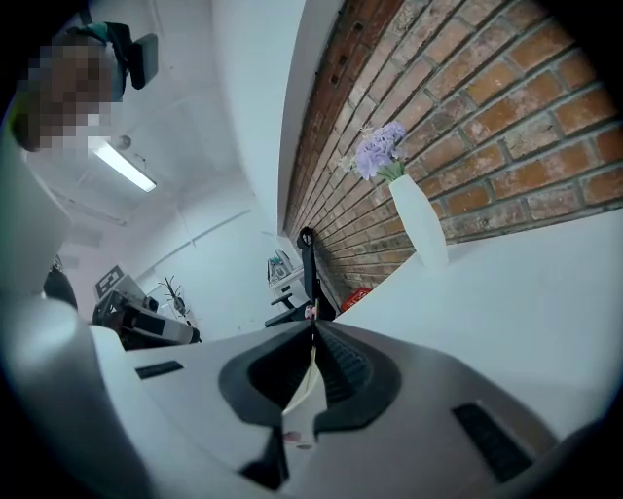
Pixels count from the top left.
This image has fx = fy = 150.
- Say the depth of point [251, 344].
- I'd say 64 millimeters.
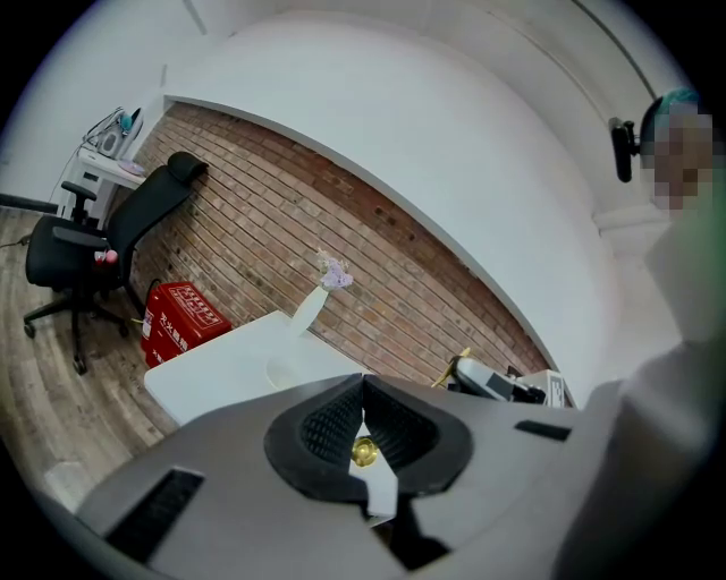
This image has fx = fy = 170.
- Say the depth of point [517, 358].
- I'd say 889 millimeters.
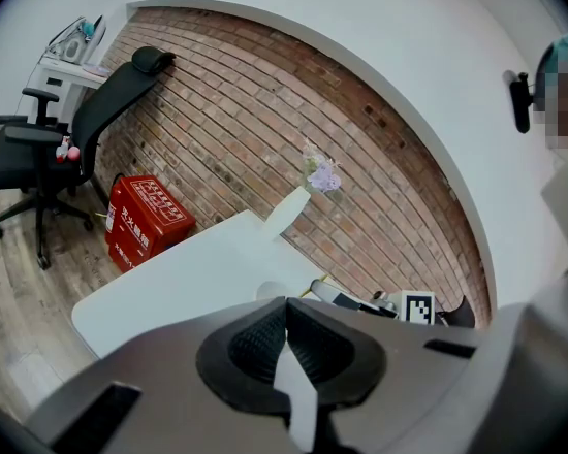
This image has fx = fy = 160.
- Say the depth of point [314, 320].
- I'd say 77 millimeters.
